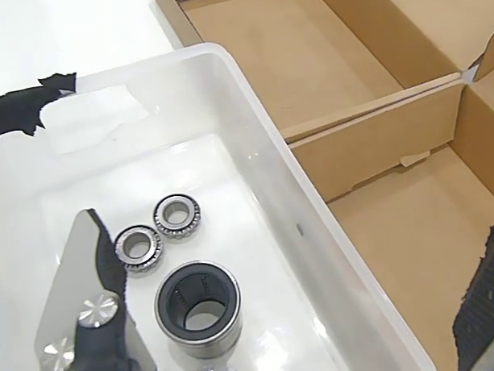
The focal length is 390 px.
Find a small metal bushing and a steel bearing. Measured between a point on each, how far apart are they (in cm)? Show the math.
Small metal bushing: at (197, 300), depth ≈ 26.9 cm
Steel bearing: at (178, 214), depth ≈ 33.4 cm
Difference in the image plane ≈ 6.5 cm
Depth difference = 33.4 - 26.9 = 6.5 cm
Distance = √(difference in the image plane² + depth difference²) = √(6.5² + 6.5²) = 9.2 cm
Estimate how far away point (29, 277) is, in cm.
29.4
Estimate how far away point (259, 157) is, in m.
0.310
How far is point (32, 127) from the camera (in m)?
0.282
